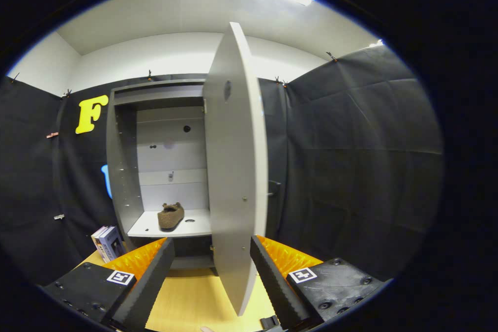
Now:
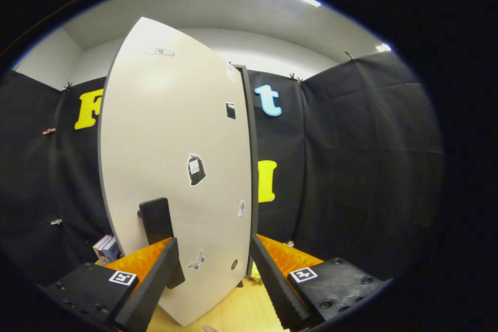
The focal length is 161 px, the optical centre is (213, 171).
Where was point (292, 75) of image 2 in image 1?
[277, 78]
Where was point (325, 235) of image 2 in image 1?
[308, 233]
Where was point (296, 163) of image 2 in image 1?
[279, 163]
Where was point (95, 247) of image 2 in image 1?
[93, 236]
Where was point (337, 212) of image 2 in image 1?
[319, 210]
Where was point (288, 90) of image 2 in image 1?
[273, 93]
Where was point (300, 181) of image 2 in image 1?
[283, 180]
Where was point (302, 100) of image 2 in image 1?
[285, 102]
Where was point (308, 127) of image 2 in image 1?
[291, 129]
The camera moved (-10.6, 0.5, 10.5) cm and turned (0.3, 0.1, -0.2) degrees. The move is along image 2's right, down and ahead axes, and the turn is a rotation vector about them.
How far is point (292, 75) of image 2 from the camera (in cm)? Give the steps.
Same point in image 1: (277, 78)
Lens distortion: too large to triangulate
Depth by eye ≈ 100.5 cm
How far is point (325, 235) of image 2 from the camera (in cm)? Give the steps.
Same point in image 1: (308, 233)
Lens distortion: too large to triangulate
Depth by eye ≈ 88.6 cm
